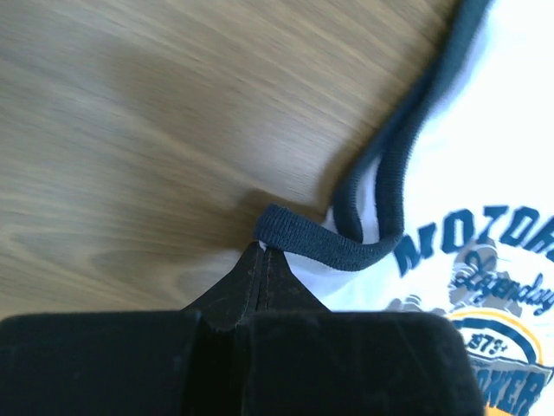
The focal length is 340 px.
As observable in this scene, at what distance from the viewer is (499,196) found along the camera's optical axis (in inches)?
7.20

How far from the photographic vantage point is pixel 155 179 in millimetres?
136

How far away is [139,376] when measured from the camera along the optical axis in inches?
1.20

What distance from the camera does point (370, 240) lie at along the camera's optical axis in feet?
0.557

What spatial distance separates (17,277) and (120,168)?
60mm

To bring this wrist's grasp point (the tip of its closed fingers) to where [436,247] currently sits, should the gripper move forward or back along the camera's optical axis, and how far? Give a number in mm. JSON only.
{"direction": "forward", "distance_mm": 34}

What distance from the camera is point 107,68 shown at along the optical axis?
11.8cm

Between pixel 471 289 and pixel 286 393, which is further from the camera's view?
pixel 471 289

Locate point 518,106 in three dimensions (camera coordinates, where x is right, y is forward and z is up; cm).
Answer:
(12.0, 16.7, 5.3)

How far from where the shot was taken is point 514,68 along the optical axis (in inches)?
6.30

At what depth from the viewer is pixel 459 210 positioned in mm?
180

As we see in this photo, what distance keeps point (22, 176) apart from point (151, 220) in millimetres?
47

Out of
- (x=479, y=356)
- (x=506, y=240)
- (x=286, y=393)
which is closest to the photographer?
(x=286, y=393)

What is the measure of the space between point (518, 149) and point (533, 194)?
1.22 inches

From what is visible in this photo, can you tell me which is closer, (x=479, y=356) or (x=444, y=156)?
(x=444, y=156)

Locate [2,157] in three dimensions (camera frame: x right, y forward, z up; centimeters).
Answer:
(-9.8, 11.8, 2.0)

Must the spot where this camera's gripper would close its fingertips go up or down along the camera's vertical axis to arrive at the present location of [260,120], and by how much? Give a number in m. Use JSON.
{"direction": "up", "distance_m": 0.055}

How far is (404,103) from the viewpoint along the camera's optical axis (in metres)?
0.155

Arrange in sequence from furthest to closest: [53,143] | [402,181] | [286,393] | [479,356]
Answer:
1. [479,356]
2. [402,181]
3. [53,143]
4. [286,393]

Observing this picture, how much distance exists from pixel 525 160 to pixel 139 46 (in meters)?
0.193

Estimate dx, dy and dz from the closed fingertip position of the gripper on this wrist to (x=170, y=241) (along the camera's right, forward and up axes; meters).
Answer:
(-0.041, -0.004, 0.004)

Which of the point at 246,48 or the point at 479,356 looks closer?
the point at 246,48

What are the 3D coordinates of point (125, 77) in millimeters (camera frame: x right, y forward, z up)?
(-55, 121, 49)

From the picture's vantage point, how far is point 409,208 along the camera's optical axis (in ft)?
0.564

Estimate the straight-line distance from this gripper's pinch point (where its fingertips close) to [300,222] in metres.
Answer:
0.020

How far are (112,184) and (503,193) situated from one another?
194mm

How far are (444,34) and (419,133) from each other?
0.144ft
